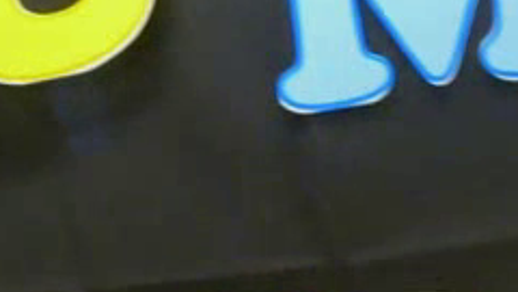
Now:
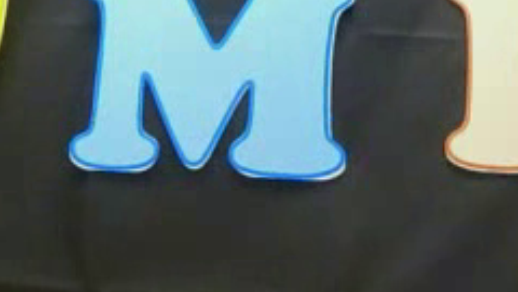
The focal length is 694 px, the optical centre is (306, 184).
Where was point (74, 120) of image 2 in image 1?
[275, 55]
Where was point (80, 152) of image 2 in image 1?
[293, 93]
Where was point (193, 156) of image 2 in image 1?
[437, 69]
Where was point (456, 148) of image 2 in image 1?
out of view
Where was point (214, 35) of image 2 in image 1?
out of view
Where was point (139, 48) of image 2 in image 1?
out of view
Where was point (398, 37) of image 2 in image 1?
out of view
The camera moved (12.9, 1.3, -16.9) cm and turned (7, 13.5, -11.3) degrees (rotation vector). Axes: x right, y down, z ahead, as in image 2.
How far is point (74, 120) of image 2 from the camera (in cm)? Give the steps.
Same point in image 1: (275, 55)
Lens distortion: too large to triangulate
Estimated depth ≈ 83.6 cm
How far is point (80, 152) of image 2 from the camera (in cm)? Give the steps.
Same point in image 1: (293, 93)
Lens distortion: too large to triangulate
Estimated depth ≈ 83.2 cm
